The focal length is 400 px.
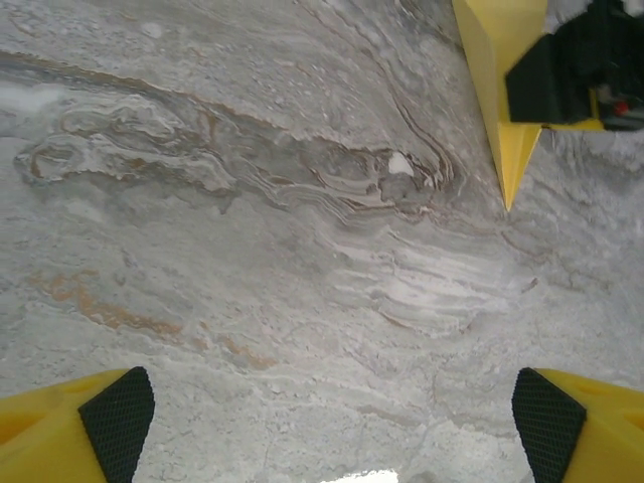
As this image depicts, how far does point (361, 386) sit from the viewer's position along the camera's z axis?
0.238 meters

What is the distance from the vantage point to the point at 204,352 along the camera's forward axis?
205 mm

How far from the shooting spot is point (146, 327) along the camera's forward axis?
0.642 feet

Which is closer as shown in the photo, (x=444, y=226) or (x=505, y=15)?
(x=444, y=226)

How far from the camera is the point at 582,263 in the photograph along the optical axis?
356mm

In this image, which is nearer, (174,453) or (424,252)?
(174,453)

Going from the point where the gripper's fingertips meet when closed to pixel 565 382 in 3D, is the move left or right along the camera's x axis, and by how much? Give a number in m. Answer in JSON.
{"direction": "right", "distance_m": 0.047}

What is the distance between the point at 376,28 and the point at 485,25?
0.098 meters

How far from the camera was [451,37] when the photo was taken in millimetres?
346

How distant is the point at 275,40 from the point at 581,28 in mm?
194

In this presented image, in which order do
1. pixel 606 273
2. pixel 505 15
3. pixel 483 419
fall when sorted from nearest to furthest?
pixel 483 419, pixel 505 15, pixel 606 273

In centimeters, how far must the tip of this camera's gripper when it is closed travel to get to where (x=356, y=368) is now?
15.3

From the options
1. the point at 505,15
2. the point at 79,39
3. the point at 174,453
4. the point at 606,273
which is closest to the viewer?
the point at 174,453

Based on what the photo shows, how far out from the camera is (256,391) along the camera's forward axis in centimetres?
21.1

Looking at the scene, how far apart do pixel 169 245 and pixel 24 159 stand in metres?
0.078

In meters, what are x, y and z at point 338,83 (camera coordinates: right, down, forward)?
(0.008, -0.113, 0.281)

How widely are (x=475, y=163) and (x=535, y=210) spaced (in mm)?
74

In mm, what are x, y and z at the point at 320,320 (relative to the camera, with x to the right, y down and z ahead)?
(-4, 47, 236)

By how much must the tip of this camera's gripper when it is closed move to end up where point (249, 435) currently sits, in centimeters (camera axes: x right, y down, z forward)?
(-4.2, 6.6, 11.2)

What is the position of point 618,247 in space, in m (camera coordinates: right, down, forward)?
(0.288, 0.005, 0.386)

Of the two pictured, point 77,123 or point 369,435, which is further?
point 369,435

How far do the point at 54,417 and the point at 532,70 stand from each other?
1.025 feet

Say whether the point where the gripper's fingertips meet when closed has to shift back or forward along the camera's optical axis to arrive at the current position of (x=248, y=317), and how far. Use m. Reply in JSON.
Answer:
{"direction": "forward", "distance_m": 0.125}

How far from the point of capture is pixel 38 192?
188 millimetres

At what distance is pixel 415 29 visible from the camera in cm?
32.8

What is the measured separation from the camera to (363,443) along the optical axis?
23.1 centimetres

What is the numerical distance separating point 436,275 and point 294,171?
123 mm
